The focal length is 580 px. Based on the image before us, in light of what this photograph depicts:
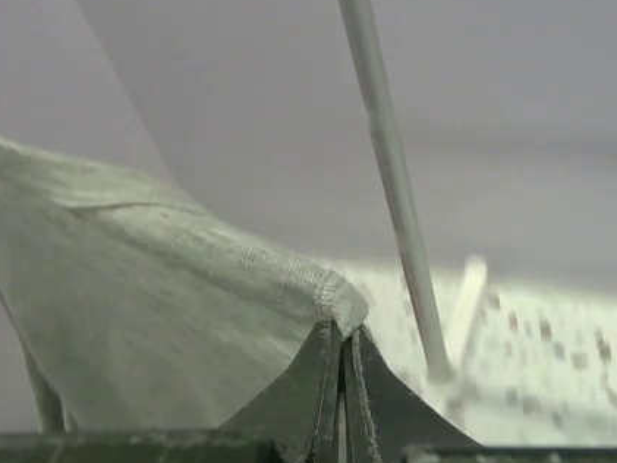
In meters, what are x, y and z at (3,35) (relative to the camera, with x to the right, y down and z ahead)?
(-0.369, -0.237, 0.736)

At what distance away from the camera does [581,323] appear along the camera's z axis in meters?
0.657

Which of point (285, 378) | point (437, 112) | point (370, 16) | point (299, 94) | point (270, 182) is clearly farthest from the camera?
point (270, 182)

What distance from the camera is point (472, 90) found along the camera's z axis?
608 millimetres

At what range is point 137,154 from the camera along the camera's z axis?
0.928 m

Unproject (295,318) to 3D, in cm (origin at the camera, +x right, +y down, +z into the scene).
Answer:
(-0.3, 2.4, 15.8)

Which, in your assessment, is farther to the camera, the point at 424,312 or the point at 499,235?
the point at 499,235

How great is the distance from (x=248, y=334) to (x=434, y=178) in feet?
1.905

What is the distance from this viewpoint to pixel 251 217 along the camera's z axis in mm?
956

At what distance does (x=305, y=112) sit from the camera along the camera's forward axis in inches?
29.20

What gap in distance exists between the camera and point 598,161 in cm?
59.4

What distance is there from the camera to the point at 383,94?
1.331ft

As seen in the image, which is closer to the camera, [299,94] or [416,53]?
[416,53]

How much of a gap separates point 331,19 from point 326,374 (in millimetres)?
583

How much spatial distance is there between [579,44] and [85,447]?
1.919 ft

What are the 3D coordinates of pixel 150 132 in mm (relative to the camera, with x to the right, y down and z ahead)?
(-244, -152, 922)

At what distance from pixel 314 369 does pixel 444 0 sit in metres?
0.527

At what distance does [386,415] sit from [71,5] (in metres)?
0.859

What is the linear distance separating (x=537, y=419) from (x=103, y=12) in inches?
28.91

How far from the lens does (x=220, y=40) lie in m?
0.726

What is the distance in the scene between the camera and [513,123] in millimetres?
611

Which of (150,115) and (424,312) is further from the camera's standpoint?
(150,115)

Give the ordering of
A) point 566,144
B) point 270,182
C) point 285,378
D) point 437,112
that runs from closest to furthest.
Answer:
point 285,378
point 566,144
point 437,112
point 270,182
